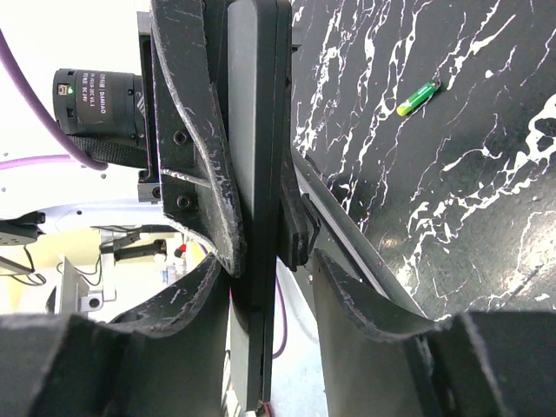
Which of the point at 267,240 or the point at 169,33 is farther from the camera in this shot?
the point at 169,33

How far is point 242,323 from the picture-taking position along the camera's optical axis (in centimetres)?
7.1

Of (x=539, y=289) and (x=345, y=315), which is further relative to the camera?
(x=539, y=289)

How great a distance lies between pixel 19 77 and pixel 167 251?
4.465 ft

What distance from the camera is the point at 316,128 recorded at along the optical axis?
1.592 feet

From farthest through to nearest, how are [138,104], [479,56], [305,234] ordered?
[479,56] → [138,104] → [305,234]

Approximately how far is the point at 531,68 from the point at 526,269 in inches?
5.37

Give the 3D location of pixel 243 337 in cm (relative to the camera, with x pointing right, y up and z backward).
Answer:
(-0.7, -2.3, -6.1)

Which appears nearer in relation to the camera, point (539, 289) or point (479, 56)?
point (539, 289)

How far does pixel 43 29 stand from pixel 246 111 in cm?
67.2

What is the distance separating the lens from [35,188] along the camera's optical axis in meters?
0.31

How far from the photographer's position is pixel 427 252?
30.8 cm

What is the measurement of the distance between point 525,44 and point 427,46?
0.09 metres

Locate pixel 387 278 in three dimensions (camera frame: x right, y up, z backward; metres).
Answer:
(0.113, -0.070, -0.359)

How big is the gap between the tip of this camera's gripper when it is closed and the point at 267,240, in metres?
0.04

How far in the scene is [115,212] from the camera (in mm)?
421

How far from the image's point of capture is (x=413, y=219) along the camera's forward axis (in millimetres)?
324

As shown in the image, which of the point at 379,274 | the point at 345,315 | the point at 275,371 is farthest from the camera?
the point at 275,371

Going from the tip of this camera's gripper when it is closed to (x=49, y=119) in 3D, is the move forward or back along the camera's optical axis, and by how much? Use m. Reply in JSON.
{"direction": "forward", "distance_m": 0.036}

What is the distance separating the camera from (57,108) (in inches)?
8.04

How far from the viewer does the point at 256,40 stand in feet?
0.28

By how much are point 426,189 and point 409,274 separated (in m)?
0.08

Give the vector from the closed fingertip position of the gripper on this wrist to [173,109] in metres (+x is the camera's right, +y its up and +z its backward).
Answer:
(-0.047, 0.065, -0.003)

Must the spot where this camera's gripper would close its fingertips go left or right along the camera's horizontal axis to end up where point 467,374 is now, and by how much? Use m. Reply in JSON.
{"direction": "right", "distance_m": 0.019}

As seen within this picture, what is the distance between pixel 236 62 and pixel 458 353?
9.4 centimetres

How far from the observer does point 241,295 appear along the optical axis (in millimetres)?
91

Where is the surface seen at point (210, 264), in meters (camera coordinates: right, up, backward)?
(-0.025, -0.018, -0.119)
